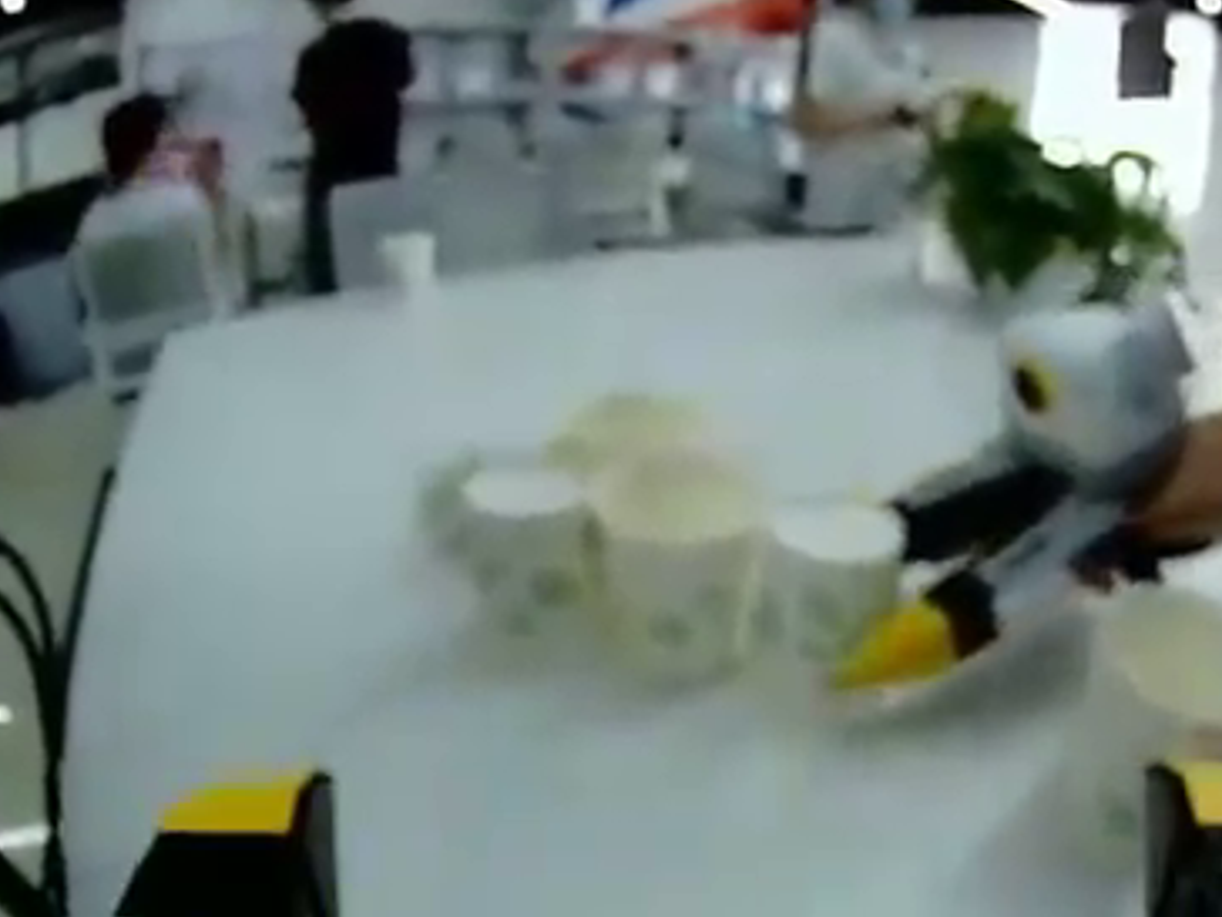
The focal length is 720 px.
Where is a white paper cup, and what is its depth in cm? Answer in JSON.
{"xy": [830, 562], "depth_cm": 25.6}
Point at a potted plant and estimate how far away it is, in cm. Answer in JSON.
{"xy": [1025, 216], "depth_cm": 80.4}
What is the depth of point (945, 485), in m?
0.324
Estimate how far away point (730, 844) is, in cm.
23.2
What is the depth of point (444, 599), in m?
0.348
